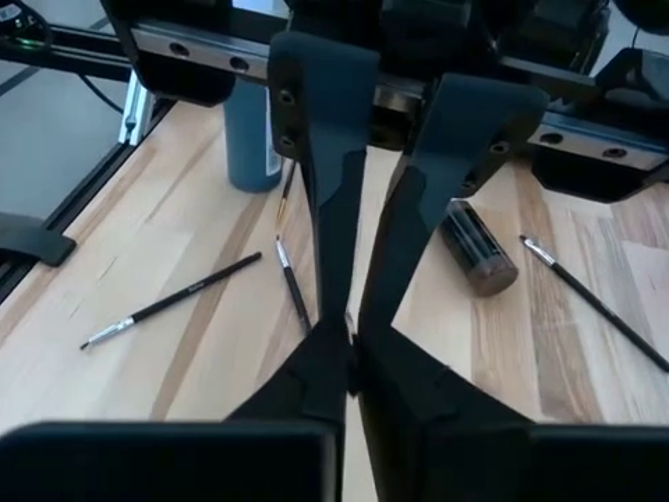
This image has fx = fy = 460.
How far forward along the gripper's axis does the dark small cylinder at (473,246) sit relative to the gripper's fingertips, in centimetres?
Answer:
22.2
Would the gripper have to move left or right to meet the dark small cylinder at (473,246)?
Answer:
right
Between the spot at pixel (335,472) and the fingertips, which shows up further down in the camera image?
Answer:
the spot at pixel (335,472)
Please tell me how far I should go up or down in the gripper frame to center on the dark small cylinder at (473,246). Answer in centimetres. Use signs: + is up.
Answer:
-5.8
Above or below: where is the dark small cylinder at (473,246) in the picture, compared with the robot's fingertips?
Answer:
above
